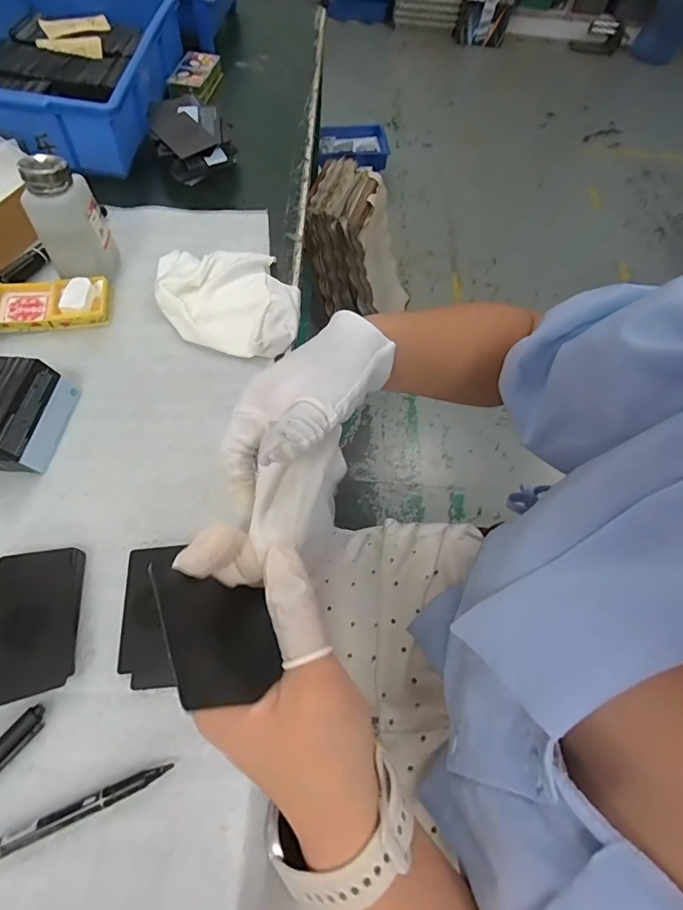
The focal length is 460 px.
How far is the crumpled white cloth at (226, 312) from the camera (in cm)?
49.7
